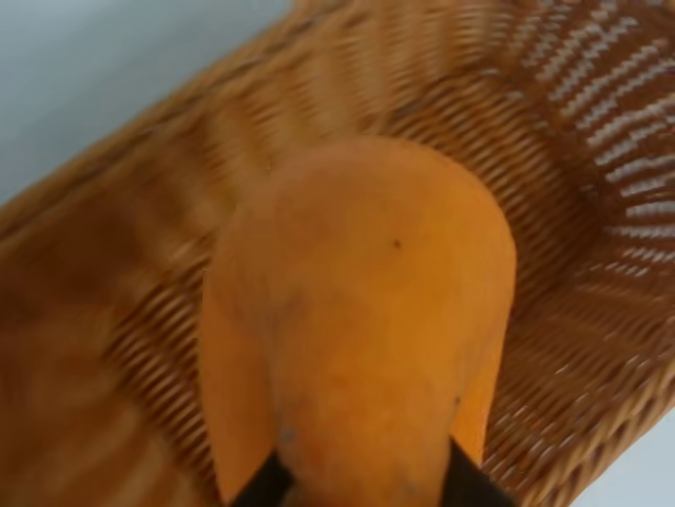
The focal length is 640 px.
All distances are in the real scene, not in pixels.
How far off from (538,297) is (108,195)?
0.603 ft

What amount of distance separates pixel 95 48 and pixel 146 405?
164mm

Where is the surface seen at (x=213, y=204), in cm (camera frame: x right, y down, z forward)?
(-5.2, -2.1, 25.8)

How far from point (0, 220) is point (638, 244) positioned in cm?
24.7

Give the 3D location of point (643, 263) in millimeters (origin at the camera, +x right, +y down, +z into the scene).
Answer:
(125, 3, 269)

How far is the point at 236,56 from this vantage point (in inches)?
8.54

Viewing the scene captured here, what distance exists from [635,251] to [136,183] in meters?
0.21

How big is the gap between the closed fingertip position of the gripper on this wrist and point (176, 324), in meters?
0.16

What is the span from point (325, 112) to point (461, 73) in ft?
0.25

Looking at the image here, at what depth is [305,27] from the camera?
219 millimetres

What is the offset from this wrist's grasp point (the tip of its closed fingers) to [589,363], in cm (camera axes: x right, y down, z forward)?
(8.8, 1.0, 11.5)

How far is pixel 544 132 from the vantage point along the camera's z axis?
0.973ft

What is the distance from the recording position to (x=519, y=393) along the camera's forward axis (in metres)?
0.25

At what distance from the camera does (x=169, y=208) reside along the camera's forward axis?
0.798ft

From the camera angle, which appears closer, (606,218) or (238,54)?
(238,54)

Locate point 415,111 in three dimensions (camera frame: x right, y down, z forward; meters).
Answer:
(0.033, -0.066, 0.293)

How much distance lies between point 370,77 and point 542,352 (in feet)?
0.43

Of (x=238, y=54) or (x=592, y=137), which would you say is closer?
(x=238, y=54)

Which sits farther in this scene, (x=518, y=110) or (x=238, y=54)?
(x=518, y=110)

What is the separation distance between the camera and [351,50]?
0.24 meters

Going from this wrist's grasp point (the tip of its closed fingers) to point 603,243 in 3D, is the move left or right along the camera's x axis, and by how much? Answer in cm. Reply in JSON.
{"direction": "right", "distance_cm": 11.4}

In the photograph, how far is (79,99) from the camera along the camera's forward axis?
292mm

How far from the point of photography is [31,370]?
244mm

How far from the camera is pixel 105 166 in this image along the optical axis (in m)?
0.21
